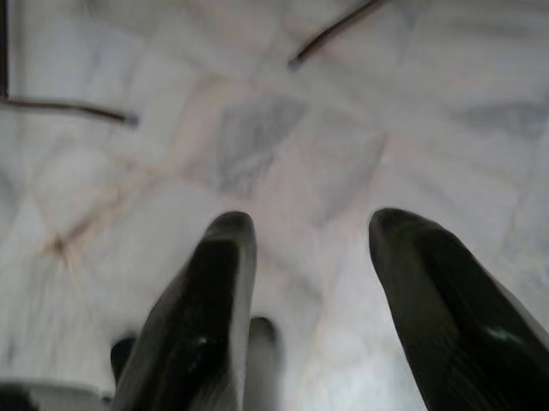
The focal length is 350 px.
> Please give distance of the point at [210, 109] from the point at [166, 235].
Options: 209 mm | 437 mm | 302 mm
302 mm
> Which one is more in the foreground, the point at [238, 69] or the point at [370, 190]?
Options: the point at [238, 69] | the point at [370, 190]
the point at [370, 190]
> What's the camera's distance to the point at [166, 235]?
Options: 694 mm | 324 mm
694 mm
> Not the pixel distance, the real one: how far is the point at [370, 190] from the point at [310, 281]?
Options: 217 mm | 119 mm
217 mm
